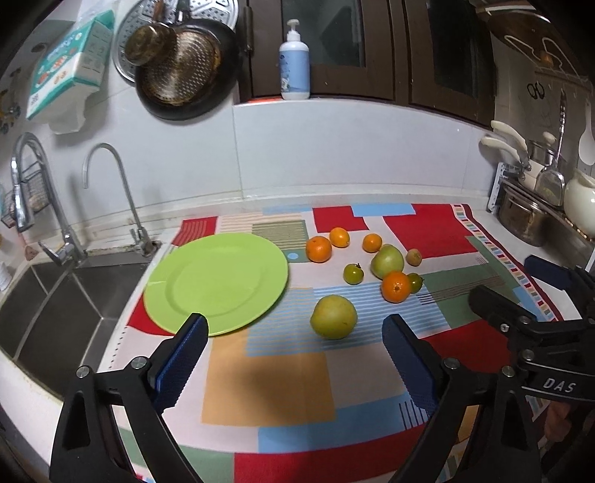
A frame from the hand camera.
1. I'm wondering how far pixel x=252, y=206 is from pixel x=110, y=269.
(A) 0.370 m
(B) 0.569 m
(A)
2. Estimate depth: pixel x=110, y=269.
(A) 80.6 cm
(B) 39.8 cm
(B)
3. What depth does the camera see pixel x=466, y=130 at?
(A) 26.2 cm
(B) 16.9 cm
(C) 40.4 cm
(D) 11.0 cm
(C)
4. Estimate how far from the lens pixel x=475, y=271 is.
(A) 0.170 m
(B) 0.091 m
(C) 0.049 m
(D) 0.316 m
(D)
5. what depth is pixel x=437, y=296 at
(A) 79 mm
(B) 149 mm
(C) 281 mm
(C)
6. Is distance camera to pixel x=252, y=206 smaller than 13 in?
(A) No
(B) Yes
(A)
